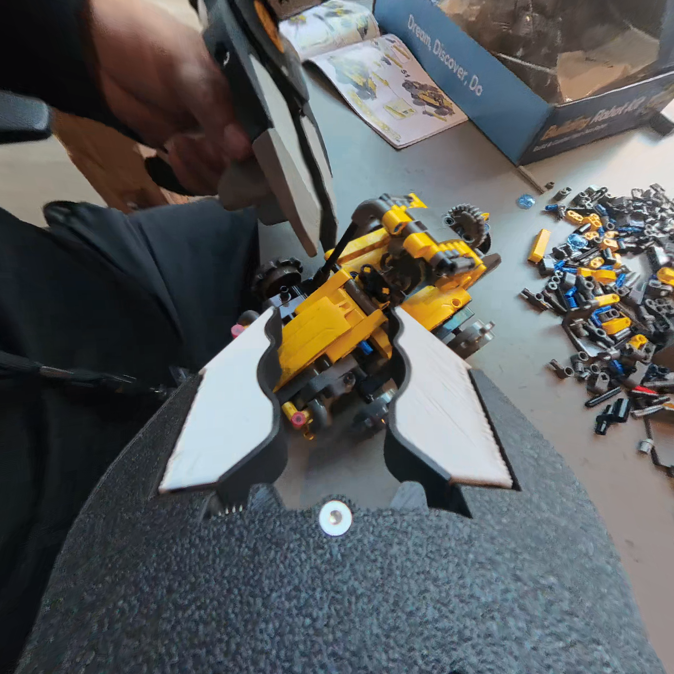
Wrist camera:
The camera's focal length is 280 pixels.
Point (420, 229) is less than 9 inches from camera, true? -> Yes.
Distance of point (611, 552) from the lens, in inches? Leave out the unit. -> 2.0
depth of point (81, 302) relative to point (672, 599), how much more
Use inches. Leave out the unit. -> 2.2
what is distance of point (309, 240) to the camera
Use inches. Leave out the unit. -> 6.3
